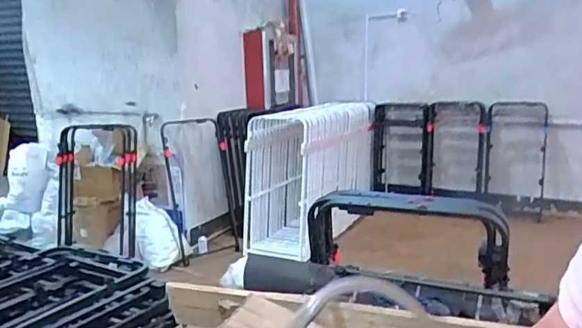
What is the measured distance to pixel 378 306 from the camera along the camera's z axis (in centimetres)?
121.5

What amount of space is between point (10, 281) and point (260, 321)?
1311mm

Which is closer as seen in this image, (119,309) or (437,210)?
(437,210)

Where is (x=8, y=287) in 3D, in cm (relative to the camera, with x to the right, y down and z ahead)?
(-109.7, 47.9, 202.5)

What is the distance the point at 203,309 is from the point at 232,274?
0.506 feet

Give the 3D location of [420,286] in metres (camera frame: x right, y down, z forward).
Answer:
(0.302, 0.286, 1.214)

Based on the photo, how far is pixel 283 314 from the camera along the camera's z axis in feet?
3.986

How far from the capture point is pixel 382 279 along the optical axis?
1.263 m

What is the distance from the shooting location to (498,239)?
4.211ft

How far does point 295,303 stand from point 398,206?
0.353 meters

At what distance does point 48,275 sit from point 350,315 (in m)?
1.462

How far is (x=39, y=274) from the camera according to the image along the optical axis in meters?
2.095

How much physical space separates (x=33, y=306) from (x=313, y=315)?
135.0 cm

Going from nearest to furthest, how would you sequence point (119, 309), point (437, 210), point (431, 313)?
1. point (431, 313)
2. point (437, 210)
3. point (119, 309)

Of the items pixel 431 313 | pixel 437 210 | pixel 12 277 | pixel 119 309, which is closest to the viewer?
pixel 431 313

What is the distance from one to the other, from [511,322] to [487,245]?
0.667 ft

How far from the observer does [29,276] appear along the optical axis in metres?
2.091

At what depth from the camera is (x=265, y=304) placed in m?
1.251

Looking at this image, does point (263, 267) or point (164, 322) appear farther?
point (164, 322)

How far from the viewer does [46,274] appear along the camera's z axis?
83.20 inches

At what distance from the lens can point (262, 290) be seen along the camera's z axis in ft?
4.366

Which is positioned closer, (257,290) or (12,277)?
(257,290)

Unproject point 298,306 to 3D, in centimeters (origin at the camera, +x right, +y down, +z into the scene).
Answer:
(1.9, 34.0, 124.3)
